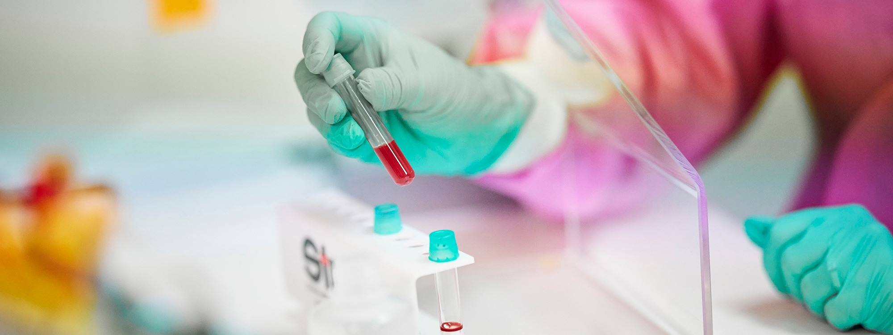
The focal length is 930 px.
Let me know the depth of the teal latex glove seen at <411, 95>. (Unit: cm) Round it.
53 cm
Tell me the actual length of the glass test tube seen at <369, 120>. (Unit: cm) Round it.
8 cm
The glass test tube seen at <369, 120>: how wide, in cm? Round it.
1 cm
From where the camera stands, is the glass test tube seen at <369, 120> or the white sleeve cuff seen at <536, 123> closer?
the glass test tube
